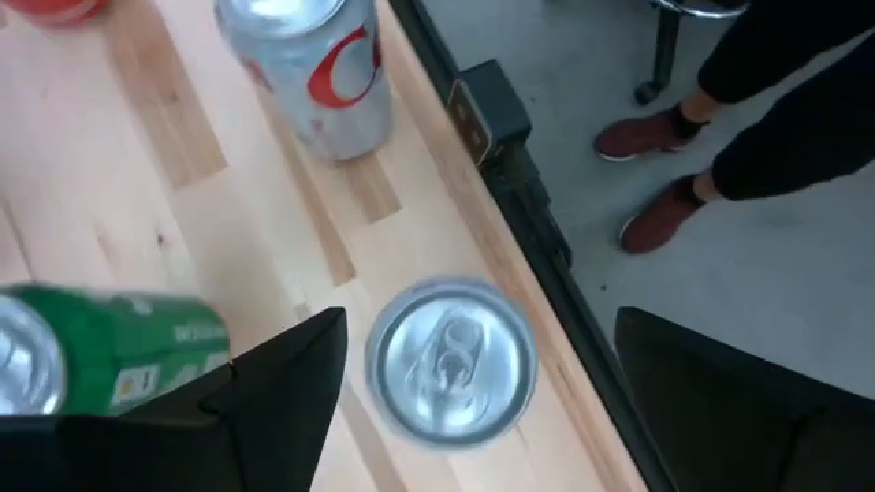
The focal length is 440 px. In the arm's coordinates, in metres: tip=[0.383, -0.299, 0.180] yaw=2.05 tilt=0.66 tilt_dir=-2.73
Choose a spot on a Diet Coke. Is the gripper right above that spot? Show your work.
Diet Coke: pixel (321, 69)
Spot straight below the gripper: (464, 346)
Error right in the picture ≈ -0.059 m
Error up in the picture ≈ 0.116 m
Picture right, in the arm's axes = (cos(yaw), sin(yaw)) = (cos(2.05), sin(2.05)) = (-0.461, 0.887)
Picture up, in the arm's axes = (-sin(yaw), cos(yaw)) = (-0.887, -0.461)
Move = error right × picture right + error up × picture up = -0.059 × (-0.461, 0.887) + 0.116 × (-0.887, -0.461) = (-0.076, -0.106) m
Goal = tip + move = (0.383, -0.299) + (-0.076, -0.106) = (0.307, -0.405) m
Distance to move = √((-0.076)² + (-0.106)²) = 0.130 m
Lined up (within 0.02 m)? 0.130 ≥ 0.02, so no
